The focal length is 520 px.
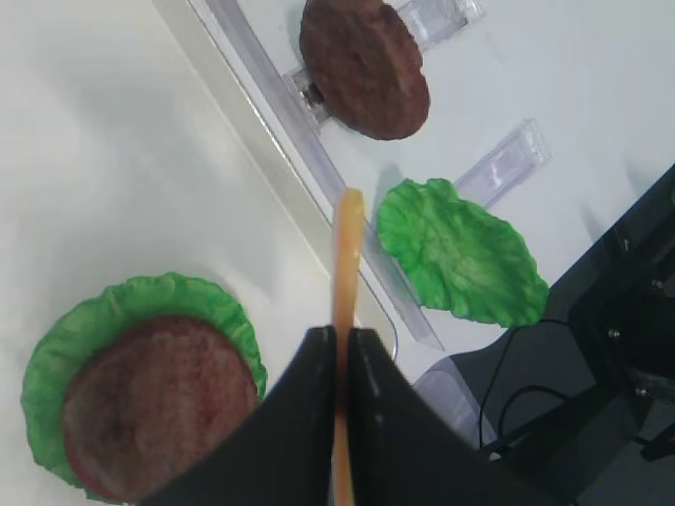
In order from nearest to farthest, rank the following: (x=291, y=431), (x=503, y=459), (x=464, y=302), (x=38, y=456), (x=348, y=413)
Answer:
(x=291, y=431)
(x=348, y=413)
(x=38, y=456)
(x=464, y=302)
(x=503, y=459)

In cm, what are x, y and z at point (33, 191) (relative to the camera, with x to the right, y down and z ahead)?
(-15.3, -1.9, 26.2)

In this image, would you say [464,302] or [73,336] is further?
[464,302]

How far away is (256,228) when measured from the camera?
31.3 centimetres

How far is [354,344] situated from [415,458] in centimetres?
3.9

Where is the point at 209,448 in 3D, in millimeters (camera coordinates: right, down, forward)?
(-66, 111, 264)

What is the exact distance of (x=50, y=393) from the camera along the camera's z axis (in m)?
0.250

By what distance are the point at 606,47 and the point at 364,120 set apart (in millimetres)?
274

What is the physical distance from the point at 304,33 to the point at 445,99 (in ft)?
0.419

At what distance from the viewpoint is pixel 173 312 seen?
0.891ft

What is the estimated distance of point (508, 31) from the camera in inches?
15.48

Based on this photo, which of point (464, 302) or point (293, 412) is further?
point (464, 302)

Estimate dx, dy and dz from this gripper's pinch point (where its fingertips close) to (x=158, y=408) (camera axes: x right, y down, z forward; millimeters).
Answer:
(-89, 59, 132)

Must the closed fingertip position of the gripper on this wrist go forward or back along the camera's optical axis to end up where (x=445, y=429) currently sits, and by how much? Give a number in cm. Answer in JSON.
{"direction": "back", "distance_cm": 4.5}

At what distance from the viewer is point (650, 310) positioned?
45.2cm

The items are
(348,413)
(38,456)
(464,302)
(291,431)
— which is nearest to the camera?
(291,431)

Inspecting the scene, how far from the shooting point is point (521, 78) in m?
0.403

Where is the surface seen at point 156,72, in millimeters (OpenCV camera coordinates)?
(-99, -85, 282)

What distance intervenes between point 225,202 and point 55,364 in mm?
119

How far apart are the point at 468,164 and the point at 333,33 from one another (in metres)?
0.162

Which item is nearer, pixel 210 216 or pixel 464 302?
pixel 210 216

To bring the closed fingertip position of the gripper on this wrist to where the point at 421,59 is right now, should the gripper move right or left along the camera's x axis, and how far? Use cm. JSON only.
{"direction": "right", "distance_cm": 3.9}

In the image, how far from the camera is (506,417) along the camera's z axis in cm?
73.8

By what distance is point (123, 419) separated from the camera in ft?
0.809

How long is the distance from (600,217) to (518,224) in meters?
0.099

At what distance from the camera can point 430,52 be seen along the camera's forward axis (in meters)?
0.364

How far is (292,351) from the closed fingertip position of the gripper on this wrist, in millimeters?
218
